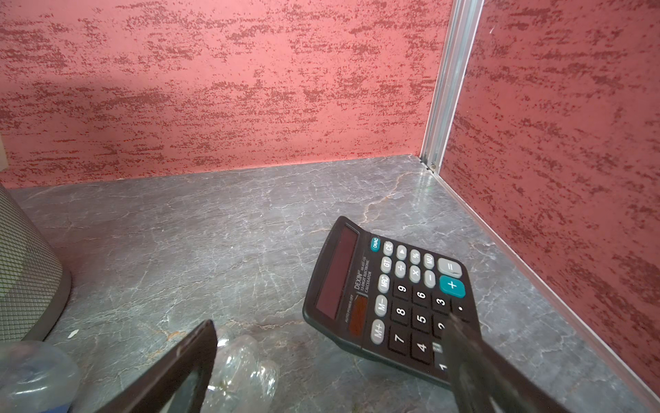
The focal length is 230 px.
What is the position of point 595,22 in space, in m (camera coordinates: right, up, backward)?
(0.261, 0.163, -0.223)

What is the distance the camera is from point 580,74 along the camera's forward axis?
23.9cm

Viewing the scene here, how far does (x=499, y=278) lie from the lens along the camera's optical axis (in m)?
0.244

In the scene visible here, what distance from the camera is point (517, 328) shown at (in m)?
0.205

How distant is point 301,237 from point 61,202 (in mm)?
405

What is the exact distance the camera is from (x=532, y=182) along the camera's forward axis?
30.0 cm

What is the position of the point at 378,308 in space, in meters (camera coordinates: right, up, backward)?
(0.044, -0.083, -0.195)

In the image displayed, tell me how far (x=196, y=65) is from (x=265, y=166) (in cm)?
19.2

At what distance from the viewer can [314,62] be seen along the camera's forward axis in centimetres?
38.8

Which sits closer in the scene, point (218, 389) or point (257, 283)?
point (218, 389)

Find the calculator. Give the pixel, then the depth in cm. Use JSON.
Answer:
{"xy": [393, 297], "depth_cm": 20.7}

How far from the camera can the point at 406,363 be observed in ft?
0.555

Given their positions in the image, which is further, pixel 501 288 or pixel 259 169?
pixel 259 169

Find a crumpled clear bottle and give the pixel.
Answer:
(243, 371)

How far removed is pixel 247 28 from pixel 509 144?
417 millimetres

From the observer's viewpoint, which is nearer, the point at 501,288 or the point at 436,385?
the point at 436,385

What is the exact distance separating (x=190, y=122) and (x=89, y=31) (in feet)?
0.520

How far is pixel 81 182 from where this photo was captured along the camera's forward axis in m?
0.416

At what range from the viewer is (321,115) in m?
0.437
